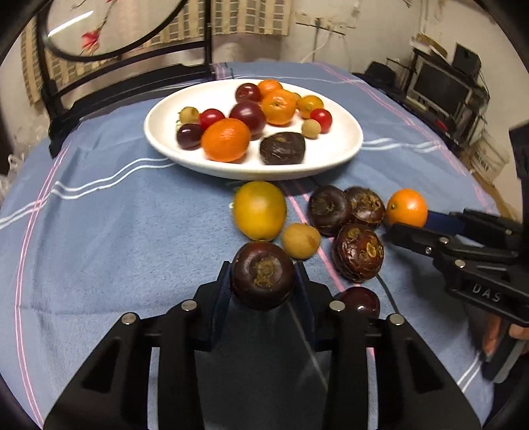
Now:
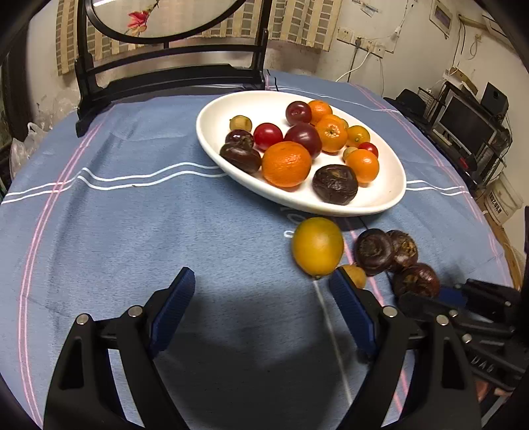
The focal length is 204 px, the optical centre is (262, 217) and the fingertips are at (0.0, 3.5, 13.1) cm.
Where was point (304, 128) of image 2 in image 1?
[245, 105]
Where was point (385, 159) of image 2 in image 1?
[339, 120]
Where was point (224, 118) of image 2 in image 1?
[175, 113]
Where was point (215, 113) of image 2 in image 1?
[165, 110]
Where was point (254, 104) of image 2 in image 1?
[204, 94]
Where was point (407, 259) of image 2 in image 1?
[370, 214]
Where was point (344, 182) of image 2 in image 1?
[284, 145]
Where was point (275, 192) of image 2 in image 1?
[217, 167]
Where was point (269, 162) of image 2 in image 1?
[206, 141]
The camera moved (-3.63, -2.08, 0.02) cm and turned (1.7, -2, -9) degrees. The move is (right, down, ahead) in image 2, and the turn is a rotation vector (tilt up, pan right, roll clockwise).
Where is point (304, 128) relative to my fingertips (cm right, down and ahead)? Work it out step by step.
In image 1: (245, 105)
Lens distortion: too large to triangulate
Depth by eye ≈ 19.1 cm
Right of the camera ≈ 4.3 cm
Down from the camera ≈ -9.1 cm
Offset = (right, down, depth) - fingertips = (4.3, -9.1, 19.1) - (0.0, 3.5, 13.1) = (4.3, -12.6, 6.0) cm
Between the fingers? no
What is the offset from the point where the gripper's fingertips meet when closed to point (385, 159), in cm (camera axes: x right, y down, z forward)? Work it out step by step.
In image 1: (339, 120)
Lens distortion: too large to triangulate
Depth by eye ≈ 23.5 cm
Right of the camera ≈ 16.9 cm
Down from the camera ≈ -8.0 cm
Offset = (right, down, depth) - fingertips = (16.9, -8.0, 23.5) - (0.0, 3.5, 13.1) = (16.9, -11.5, 10.4) cm
Between the fingers? no
